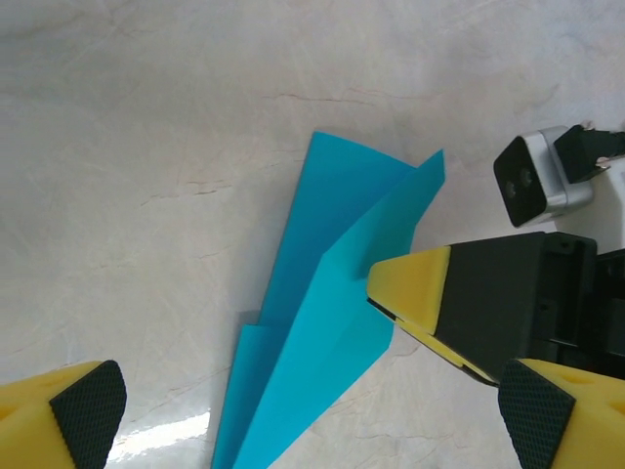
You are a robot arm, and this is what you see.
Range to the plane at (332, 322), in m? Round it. 0.20 m.
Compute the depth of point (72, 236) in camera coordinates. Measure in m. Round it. 0.14 m.
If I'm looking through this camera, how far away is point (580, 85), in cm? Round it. 40 cm.
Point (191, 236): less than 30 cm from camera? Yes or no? Yes.
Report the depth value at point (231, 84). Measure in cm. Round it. 17 cm.
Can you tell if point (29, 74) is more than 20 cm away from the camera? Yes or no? No.
